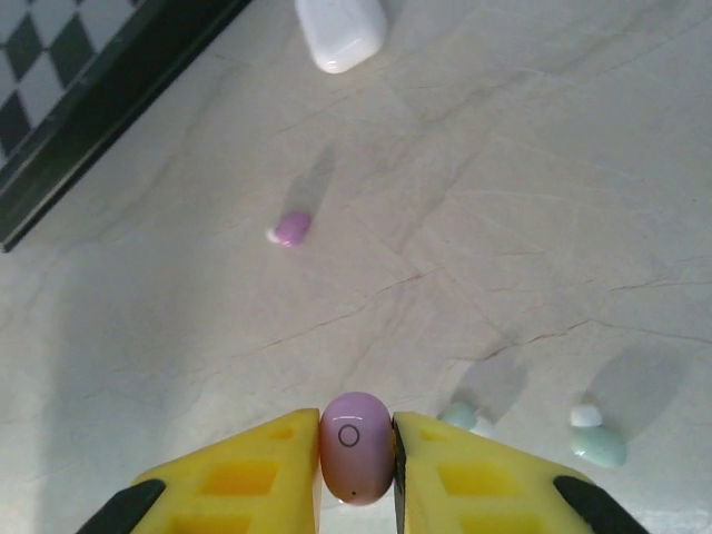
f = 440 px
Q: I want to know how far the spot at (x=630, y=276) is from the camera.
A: Roughly 19.0 centimeters.
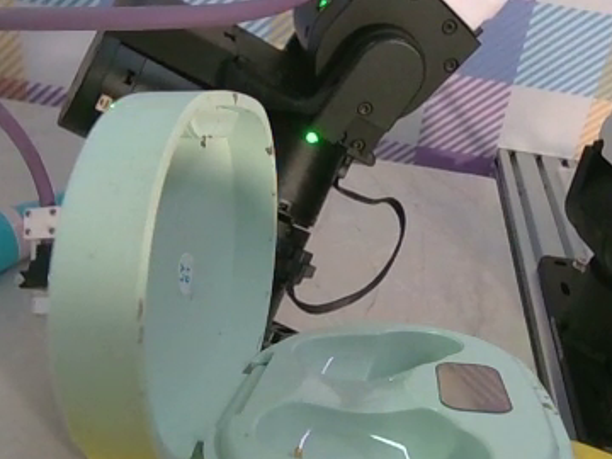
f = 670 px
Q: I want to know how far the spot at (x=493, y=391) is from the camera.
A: Roughly 7.5 centimeters.
